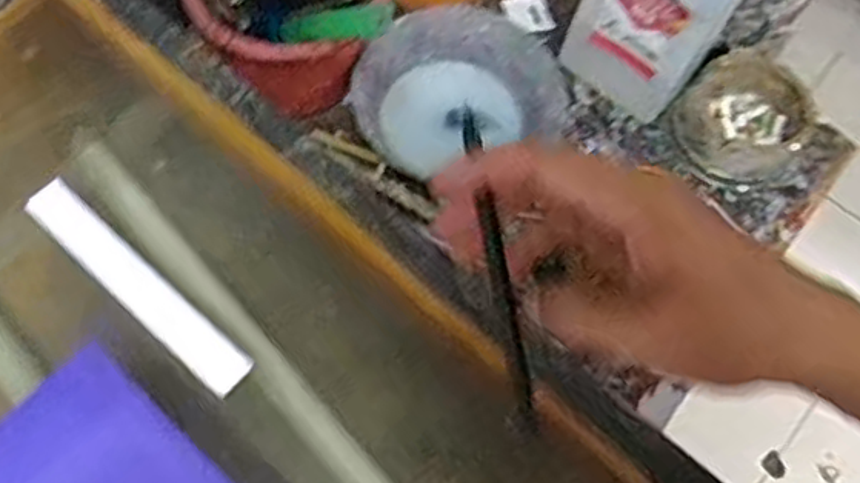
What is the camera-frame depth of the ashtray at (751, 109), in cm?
68.2
